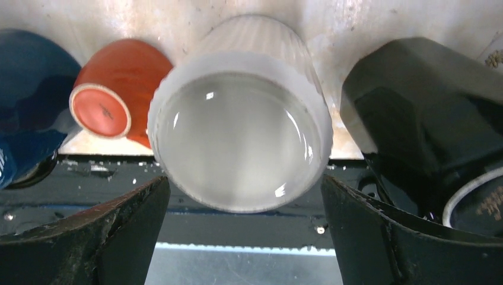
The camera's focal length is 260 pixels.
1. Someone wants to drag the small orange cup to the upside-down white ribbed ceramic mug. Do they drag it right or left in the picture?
Right.
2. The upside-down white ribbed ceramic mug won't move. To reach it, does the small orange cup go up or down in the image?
Down.
